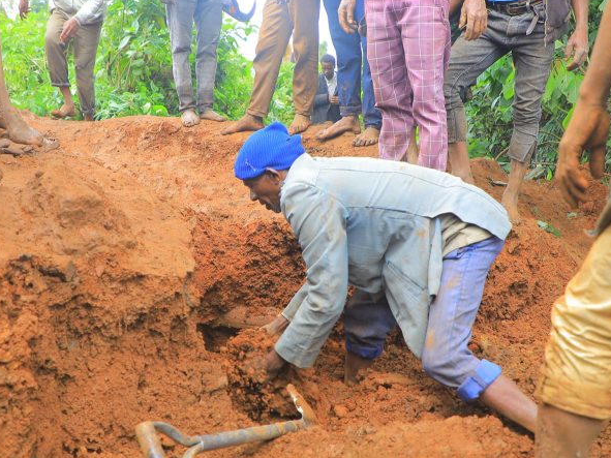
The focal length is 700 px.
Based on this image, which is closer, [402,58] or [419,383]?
[419,383]

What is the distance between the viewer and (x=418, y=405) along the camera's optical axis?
9.73ft

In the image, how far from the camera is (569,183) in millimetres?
1608

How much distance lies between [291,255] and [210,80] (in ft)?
8.73

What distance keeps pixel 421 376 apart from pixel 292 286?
37.8 inches

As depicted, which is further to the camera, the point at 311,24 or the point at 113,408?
the point at 311,24

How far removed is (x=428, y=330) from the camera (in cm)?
278

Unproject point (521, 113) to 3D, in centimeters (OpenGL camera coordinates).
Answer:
(130, 69, -423)

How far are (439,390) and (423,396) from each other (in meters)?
0.09

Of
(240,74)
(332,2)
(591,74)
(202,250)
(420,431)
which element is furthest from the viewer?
(240,74)

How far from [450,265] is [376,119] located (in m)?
2.60

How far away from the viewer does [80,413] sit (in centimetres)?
250

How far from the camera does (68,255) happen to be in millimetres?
2646

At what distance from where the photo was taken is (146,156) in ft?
17.1

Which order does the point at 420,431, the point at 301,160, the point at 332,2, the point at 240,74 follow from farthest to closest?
the point at 240,74 → the point at 332,2 → the point at 301,160 → the point at 420,431

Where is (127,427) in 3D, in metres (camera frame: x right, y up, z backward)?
(-0.65, -0.73, -2.55)

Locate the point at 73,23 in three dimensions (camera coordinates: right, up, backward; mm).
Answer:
(-2158, 1915, -6566)

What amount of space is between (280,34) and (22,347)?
11.8 feet

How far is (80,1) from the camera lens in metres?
6.73

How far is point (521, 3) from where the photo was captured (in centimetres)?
397

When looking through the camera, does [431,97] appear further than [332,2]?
No

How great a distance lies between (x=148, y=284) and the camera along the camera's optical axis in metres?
2.85

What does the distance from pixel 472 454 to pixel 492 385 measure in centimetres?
47
